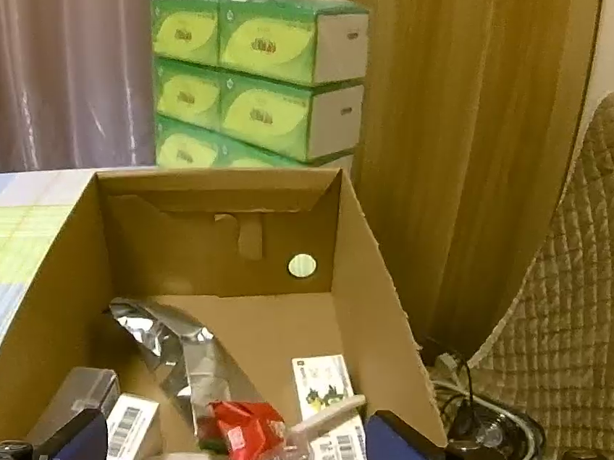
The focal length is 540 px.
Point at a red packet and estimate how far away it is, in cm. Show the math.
Position in the image: (250, 430)
Edges: (225, 441), (282, 417)
Apparent size = sqrt((282 - 225)^2 + (441 - 417)^2) = 62 px
True size: about 3.7 cm
Depth = focal length * true size / apparent size = 540 * 3.7 / 62 = 32.2 cm
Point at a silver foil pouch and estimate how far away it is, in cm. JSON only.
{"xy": [188, 347], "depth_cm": 36.0}
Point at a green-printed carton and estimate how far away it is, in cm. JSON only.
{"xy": [322, 383], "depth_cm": 38.0}
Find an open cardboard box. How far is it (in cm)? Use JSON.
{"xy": [36, 311], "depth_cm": 31.2}
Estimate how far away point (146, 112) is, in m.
1.550
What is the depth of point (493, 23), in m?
0.644
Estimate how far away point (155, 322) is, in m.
0.408
